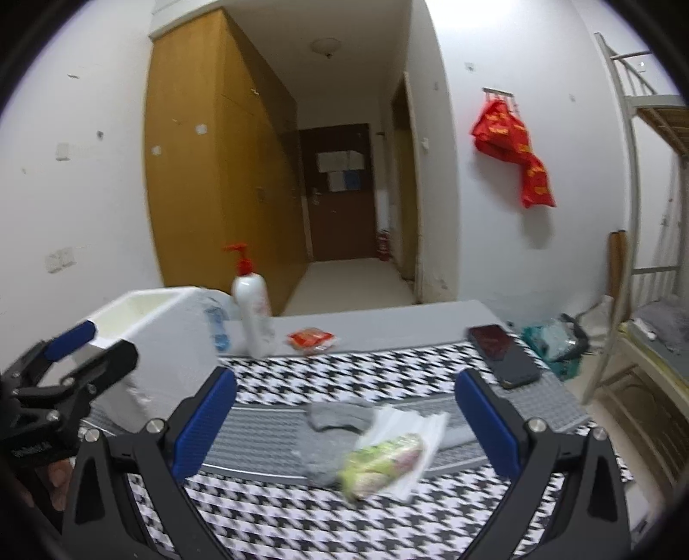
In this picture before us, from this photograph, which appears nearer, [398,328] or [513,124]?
[398,328]

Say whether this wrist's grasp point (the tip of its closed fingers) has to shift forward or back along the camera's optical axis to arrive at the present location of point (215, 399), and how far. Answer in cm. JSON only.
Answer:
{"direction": "back", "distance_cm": 4.2}

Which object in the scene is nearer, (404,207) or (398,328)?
(398,328)

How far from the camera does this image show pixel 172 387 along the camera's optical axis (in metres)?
0.26

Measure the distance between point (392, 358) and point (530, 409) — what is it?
23.4 cm

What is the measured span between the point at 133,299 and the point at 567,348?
1790 millimetres

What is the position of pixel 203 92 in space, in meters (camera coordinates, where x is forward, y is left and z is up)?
(1.049, 0.833, 1.187)

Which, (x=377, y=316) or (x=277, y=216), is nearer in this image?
(x=377, y=316)

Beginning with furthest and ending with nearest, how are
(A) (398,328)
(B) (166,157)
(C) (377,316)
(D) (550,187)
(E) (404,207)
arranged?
(E) (404,207) → (B) (166,157) → (D) (550,187) → (C) (377,316) → (A) (398,328)

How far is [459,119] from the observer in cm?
101.8

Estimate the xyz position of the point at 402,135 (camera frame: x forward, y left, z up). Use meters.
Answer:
(2.348, -0.602, 1.635)

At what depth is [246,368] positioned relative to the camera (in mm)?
418

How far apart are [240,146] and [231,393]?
6.180ft

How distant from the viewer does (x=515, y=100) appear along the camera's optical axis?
0.93 metres

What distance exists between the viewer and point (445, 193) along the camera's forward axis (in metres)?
1.35

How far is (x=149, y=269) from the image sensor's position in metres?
1.36

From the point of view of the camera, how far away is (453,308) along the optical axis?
0.56m

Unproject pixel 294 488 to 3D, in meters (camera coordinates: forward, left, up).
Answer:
(0.211, 0.051, -0.198)

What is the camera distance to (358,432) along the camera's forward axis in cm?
27.1

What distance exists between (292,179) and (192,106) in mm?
2008

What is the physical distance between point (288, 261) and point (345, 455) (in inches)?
104.47

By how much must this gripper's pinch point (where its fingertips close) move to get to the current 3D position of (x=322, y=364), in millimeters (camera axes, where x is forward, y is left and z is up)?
(290, 37, -79)

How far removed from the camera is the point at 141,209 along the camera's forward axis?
1253 millimetres

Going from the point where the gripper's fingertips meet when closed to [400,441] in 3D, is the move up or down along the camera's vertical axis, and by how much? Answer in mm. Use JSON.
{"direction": "down", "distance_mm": 105}

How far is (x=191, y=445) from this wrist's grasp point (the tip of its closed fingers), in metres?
0.08

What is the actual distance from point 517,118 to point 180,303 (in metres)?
1.58

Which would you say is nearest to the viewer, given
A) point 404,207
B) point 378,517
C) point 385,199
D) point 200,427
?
point 200,427
